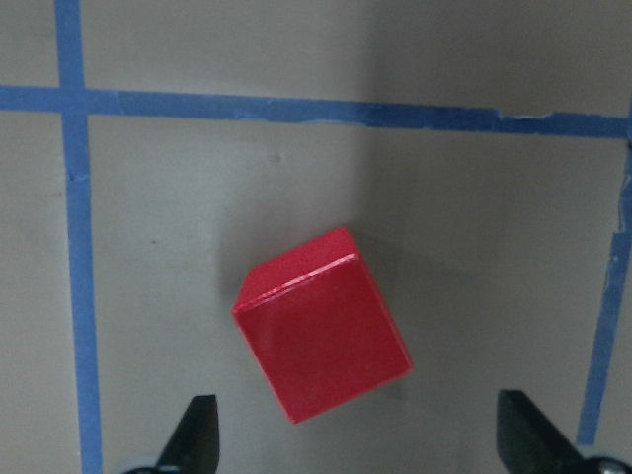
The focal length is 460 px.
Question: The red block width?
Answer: 4.7 cm.

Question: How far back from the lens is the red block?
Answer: 15.5 cm.

